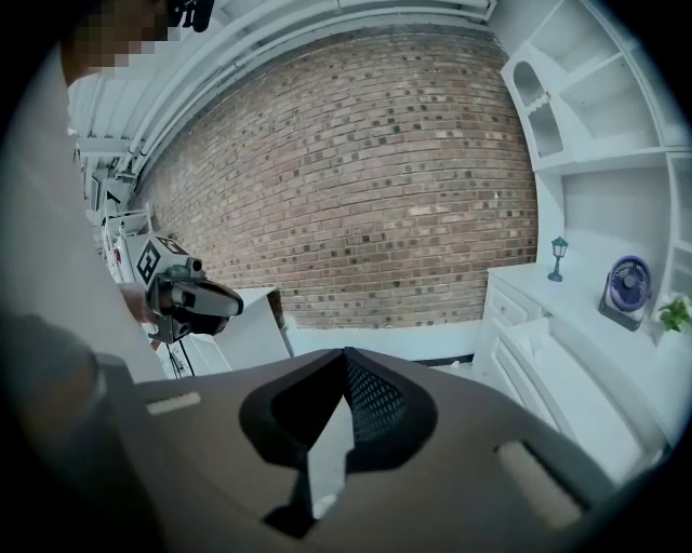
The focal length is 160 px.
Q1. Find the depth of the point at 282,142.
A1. roughly 0.84 meters

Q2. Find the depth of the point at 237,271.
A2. roughly 1.21 meters

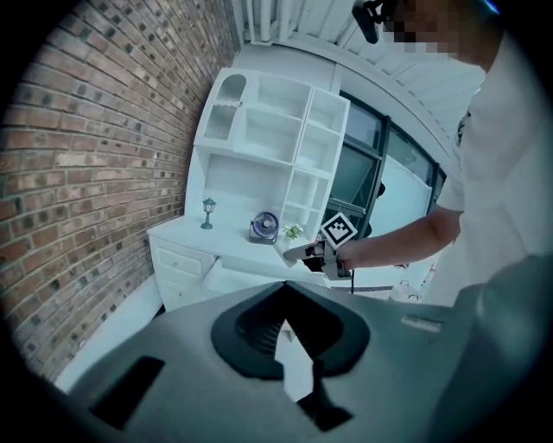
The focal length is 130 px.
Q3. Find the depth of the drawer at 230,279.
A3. roughly 0.59 meters

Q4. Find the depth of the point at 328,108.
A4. roughly 0.87 meters

